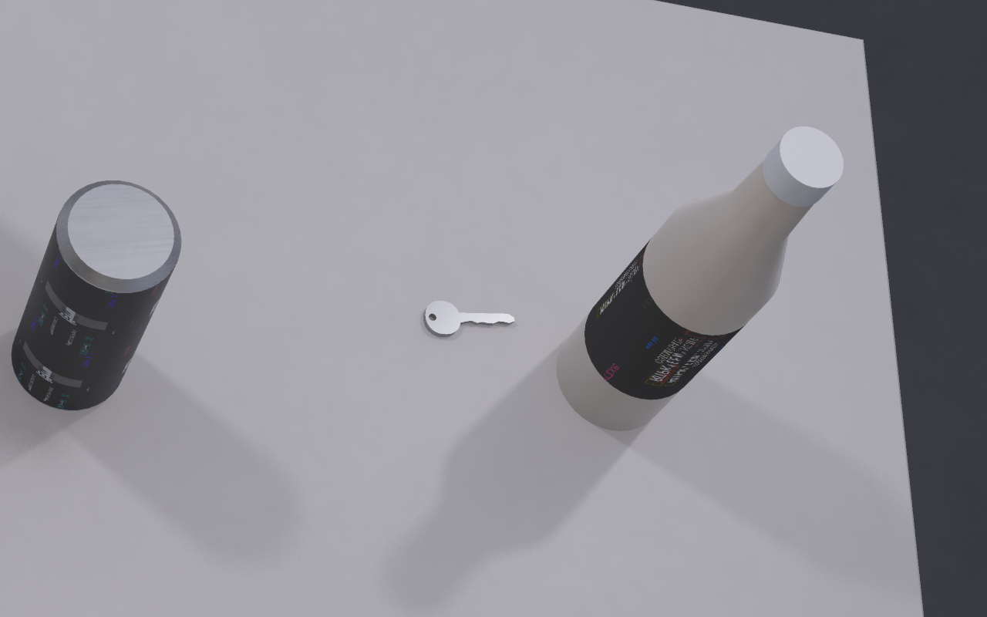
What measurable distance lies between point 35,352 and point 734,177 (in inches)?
16.42

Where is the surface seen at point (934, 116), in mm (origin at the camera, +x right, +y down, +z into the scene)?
(438, -191, 2273)

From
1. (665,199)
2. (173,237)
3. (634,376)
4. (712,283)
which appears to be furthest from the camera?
(665,199)

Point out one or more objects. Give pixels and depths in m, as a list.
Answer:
- key (454, 319): 1.149 m
- bottle (693, 287): 1.033 m

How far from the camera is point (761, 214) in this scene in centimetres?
99.4

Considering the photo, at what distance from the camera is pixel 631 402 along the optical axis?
3.693 ft

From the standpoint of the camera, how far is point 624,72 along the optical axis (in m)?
1.26

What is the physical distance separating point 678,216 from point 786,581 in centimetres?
21.7

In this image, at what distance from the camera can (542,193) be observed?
1.20 metres

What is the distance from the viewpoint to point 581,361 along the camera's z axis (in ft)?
3.71

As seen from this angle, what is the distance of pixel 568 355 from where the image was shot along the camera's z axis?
1.15 meters

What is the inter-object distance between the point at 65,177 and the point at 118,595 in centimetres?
21.4

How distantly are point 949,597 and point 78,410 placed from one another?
1.16 meters

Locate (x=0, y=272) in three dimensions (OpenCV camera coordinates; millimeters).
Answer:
(-233, -17, 1081)

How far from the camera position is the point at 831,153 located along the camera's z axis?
3.211 ft

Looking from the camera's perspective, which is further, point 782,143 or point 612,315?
point 612,315

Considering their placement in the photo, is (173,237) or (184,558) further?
(184,558)

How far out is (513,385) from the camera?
1.15 meters
